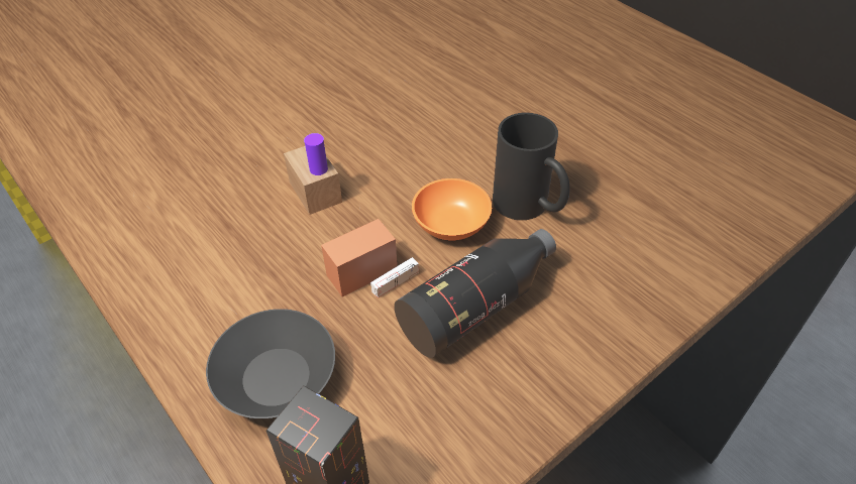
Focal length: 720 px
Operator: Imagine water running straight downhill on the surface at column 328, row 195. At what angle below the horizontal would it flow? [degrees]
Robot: approx. 90 degrees
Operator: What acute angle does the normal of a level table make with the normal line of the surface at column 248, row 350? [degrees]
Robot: approx. 45 degrees
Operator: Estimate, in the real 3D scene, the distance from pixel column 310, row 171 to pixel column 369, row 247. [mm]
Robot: approx. 142 mm
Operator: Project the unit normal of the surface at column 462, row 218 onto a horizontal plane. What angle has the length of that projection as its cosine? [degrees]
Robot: approx. 90 degrees
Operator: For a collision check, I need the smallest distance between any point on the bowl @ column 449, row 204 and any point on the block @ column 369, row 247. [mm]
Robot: approx. 44 mm
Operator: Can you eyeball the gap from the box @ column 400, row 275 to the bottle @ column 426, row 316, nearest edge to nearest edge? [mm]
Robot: approx. 43 mm
